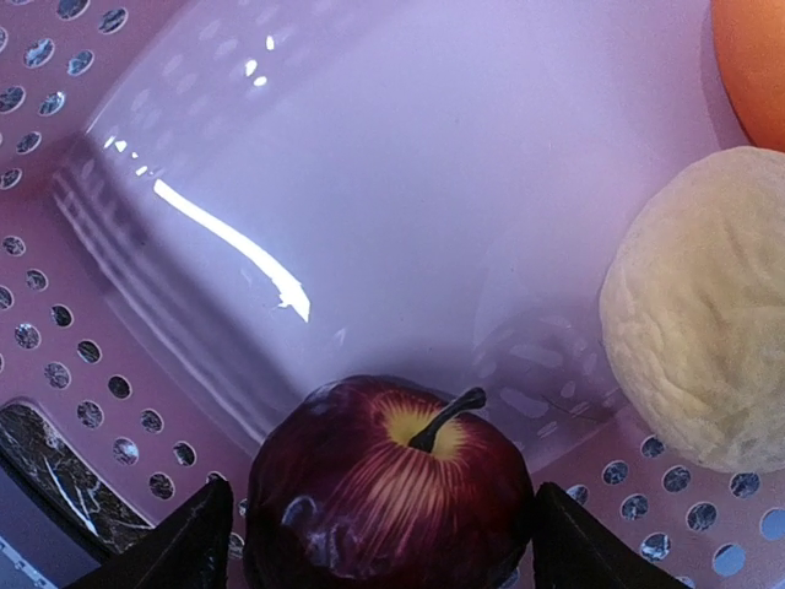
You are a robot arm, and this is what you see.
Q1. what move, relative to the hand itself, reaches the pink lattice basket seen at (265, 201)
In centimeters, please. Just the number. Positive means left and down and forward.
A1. (3.2, -6.3, 4.8)

